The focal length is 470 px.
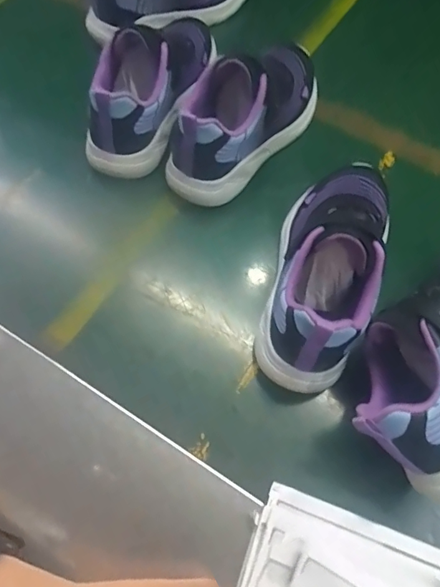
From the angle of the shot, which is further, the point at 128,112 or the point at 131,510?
the point at 128,112

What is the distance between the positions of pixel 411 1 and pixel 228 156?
1.415 ft

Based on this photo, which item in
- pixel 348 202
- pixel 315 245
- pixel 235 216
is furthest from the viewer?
pixel 235 216

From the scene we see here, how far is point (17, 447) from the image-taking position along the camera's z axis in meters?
0.32

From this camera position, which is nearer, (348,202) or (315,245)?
(315,245)

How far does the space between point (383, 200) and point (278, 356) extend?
0.18 m

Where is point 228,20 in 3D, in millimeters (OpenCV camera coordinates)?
(10, -340, 595)

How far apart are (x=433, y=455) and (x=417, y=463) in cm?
1.2

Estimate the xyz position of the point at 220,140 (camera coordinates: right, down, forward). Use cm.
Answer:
(0.1, -12.8, 39.6)

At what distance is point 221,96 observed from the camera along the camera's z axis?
43.1cm

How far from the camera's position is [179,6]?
0.53 meters

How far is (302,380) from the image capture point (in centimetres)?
34.5

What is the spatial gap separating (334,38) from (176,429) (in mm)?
503

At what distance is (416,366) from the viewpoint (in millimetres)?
348

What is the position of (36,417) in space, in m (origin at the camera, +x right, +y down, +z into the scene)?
(-0.131, 0.088, 0.326)

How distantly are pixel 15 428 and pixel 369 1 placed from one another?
0.65 meters

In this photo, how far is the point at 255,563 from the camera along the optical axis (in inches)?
11.16

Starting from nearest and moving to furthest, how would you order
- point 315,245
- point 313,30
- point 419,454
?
1. point 419,454
2. point 315,245
3. point 313,30

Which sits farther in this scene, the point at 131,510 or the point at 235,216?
the point at 235,216

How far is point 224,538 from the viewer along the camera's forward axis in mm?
305

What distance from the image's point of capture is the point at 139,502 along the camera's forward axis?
0.31m

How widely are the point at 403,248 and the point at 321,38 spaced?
279mm

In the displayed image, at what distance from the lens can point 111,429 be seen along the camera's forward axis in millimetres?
324
